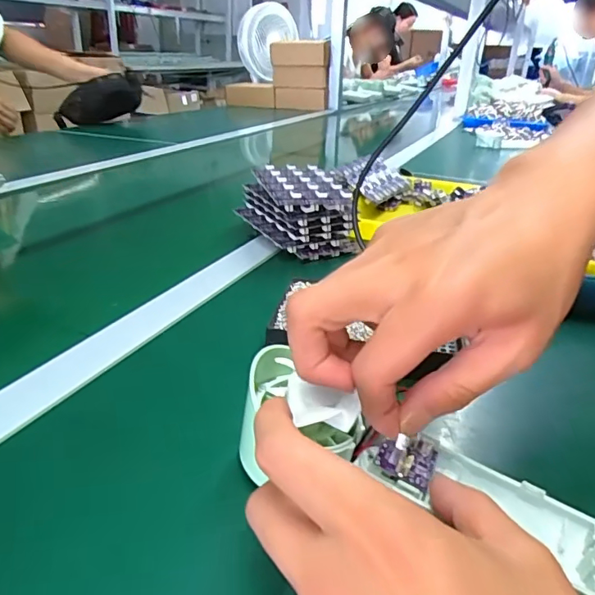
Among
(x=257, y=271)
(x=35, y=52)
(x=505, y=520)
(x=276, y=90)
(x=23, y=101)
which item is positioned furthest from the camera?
(x=23, y=101)

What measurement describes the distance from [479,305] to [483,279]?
1.0 centimetres

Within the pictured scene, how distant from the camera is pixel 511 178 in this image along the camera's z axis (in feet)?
0.789

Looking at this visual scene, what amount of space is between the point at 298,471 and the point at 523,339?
4.49 inches

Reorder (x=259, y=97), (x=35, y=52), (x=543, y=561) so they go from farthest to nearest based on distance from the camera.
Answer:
(x=259, y=97) → (x=35, y=52) → (x=543, y=561)

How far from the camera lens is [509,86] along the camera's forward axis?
1752 millimetres

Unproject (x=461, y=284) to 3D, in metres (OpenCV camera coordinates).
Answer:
(0.063, -0.005, 0.194)

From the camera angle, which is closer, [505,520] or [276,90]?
[505,520]

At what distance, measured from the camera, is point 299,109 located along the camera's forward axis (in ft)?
5.719

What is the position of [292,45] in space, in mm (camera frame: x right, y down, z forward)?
(-14, -797, 1582)

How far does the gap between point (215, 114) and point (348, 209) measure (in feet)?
4.438

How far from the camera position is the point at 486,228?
21.6 cm

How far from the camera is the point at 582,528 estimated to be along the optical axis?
22.5cm

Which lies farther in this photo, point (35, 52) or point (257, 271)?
point (35, 52)

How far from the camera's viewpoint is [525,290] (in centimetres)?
20.3

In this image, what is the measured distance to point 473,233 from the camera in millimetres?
215

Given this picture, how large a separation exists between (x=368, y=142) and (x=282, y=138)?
41.02 inches

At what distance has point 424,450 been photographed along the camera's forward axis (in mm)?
242

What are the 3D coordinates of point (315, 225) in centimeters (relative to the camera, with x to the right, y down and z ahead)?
(1.8, -7.2, 50.2)

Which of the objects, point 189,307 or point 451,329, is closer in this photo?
point 451,329

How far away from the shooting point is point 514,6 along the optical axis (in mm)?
2328

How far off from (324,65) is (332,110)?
0.143 metres

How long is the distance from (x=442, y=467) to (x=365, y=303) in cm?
9.8
